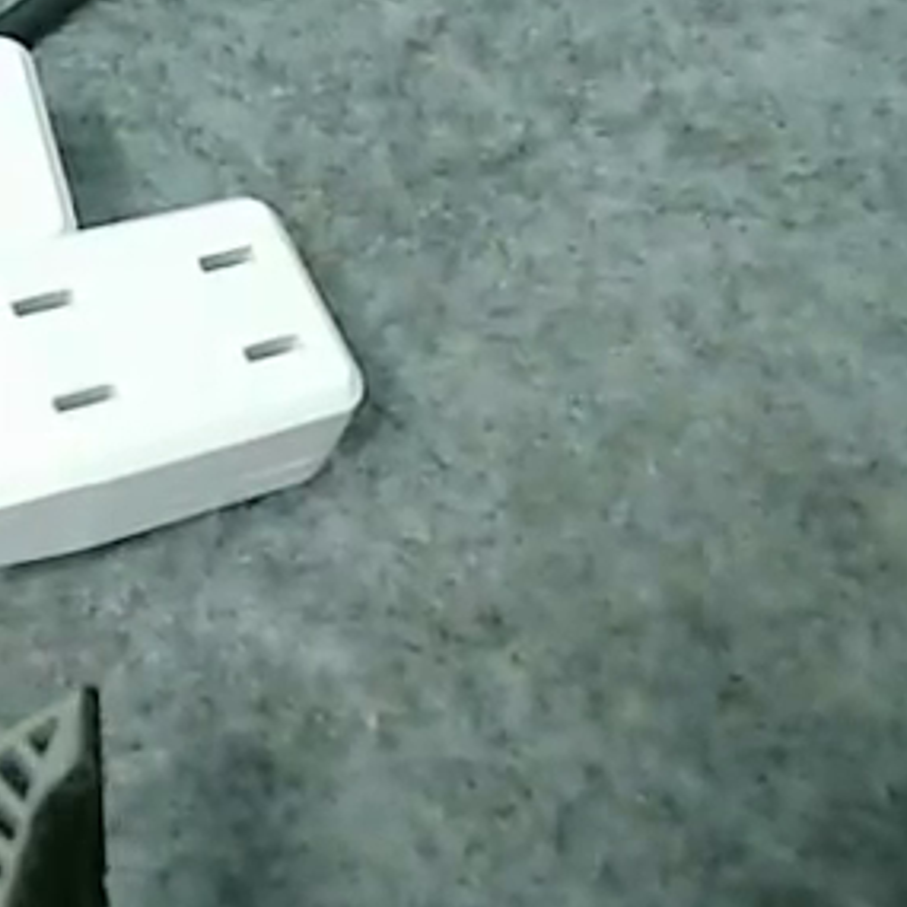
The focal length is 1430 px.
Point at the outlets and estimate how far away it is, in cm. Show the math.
Location: (93, 373)
Edges: (38, 246), (122, 540)
Span in the image = sqrt((122 - 38)**2 + (540 - 246)**2) = 306 px
True span ~ 3.4 cm
Distance = focal length * true span / span in the image = 1430 * 3.4 / 306 = 15.9 cm
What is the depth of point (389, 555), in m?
0.171
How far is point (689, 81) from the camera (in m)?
0.199
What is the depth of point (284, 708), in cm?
16.3
